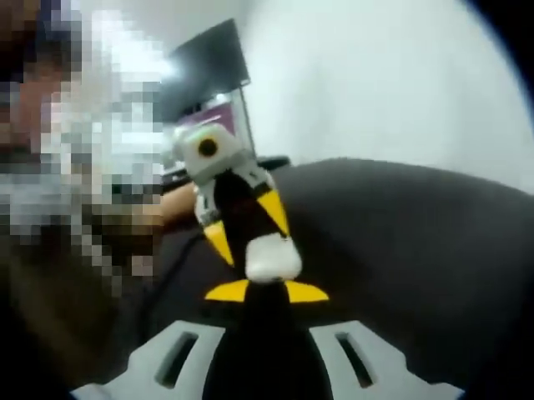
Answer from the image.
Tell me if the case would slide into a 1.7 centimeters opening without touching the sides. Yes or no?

no

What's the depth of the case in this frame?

Estimated at 12.9 centimeters.

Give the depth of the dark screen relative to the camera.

About 57.5 centimeters.

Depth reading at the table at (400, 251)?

Depth: 12.1 centimeters.

